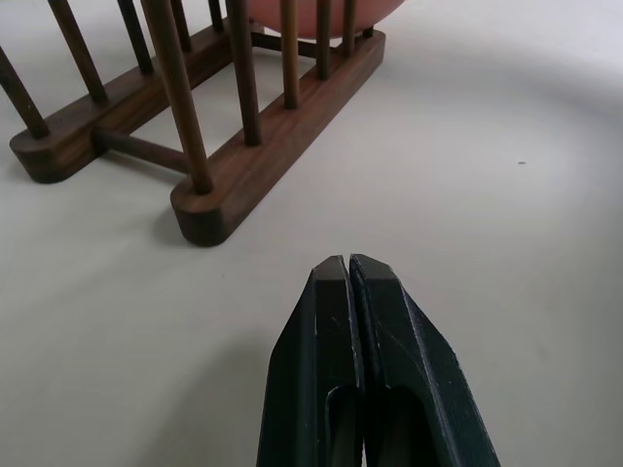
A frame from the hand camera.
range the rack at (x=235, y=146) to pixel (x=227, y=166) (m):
0.015
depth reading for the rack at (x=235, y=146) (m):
0.181
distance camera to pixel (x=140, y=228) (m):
0.168
